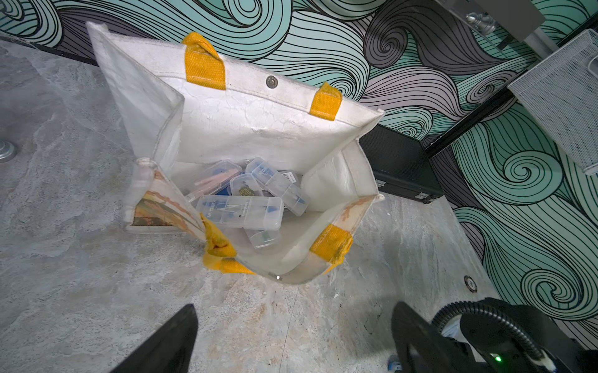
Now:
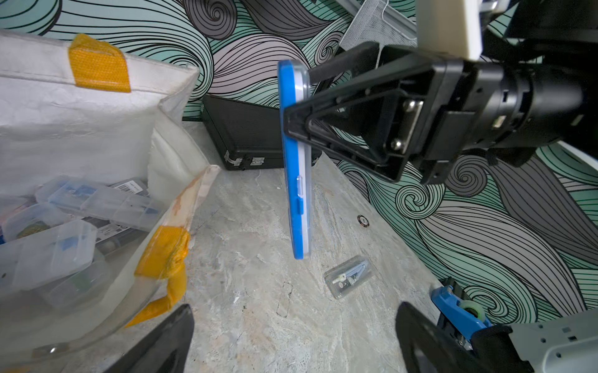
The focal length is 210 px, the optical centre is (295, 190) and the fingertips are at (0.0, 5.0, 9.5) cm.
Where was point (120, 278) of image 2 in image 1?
[297, 248]
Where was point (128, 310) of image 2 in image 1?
[306, 273]
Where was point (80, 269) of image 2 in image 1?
[271, 229]
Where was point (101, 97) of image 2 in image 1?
[316, 121]
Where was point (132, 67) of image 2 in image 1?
[342, 105]
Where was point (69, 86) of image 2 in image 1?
[305, 113]
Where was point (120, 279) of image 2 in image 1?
[297, 248]
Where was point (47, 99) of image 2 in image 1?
[291, 118]
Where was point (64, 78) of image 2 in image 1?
[305, 108]
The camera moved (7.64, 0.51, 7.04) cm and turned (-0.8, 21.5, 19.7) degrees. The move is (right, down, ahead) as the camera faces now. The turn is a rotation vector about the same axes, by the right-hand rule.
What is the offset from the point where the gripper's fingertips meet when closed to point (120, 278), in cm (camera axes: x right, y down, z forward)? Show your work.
Match in image 1: (297, 248)
Lens distortion: small
Corrected for the turn = (297, 248) rotated by (0.8, -21.5, -19.7) degrees = (237, 257)
Shift in x = 237 − 120 = 117 px
Pixels from centre = 237 − 295 = -58 px
Depth = (focal length × move right − pixels from centre × move ahead) / shift = (210 × 7.64 − (-58) × 7.04) / 117 = (1604.4 − (-408.32)) / 117 = 2012.72 / 117 = 17.2 cm
Right of the camera ≈ -14.4 cm
Down from the camera ≈ 6.8 cm
From the fingertips = (right, down, depth) − fingertips = (-14.4, 6.8, 17.2) − (0.0, 5.0, 9.5) = (-14.4, 1.8, 7.7) cm
If I closed now, would that point be between the fingertips? no
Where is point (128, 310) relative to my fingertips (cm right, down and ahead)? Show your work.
Match in image 1: (306, 273)
Lens distortion: small
Corrected for the turn = (306, 273) rotated by (0.8, -21.5, -19.7) degrees = (255, 277)
Shift in x = 255 − 128 = 127 px
Pixels from centre = 255 − 295 = -40 px
Depth = (focal length × move right − pixels from centre × move ahead) / shift = (210 × 7.64 − (-40) × 7.04) / 127 = (1604.4 − (-281.6)) / 127 = 1886 / 127 = 14.9 cm
Right of the camera ≈ -11.9 cm
Down from the camera ≈ 8.1 cm
From the fingertips = (right, down, depth) − fingertips = (-11.9, 8.1, 14.9) − (0.0, 5.0, 9.5) = (-11.9, 3.1, 5.4) cm
If I closed now, would that point be between the fingertips? no
